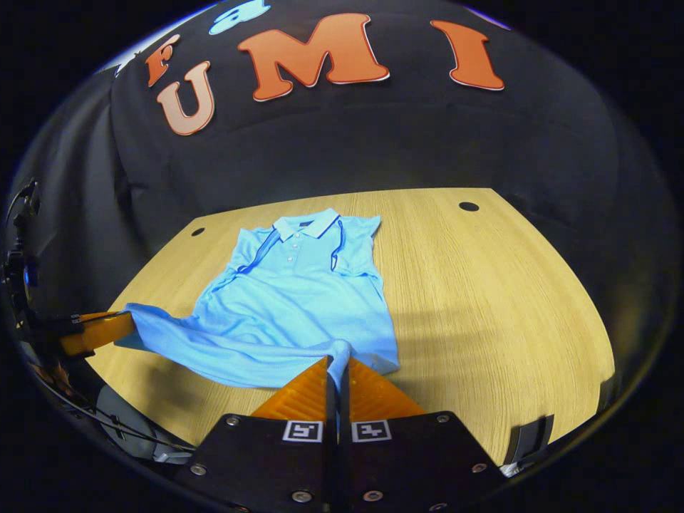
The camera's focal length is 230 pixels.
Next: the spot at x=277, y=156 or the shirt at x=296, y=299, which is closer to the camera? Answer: the shirt at x=296, y=299
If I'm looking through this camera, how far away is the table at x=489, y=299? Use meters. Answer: 0.265 meters
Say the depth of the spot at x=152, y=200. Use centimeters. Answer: 64.2 centimeters
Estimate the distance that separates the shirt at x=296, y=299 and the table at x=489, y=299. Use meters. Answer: 0.273 meters
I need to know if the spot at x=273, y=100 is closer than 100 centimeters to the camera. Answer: yes
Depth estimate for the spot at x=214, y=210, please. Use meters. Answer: 0.760 meters
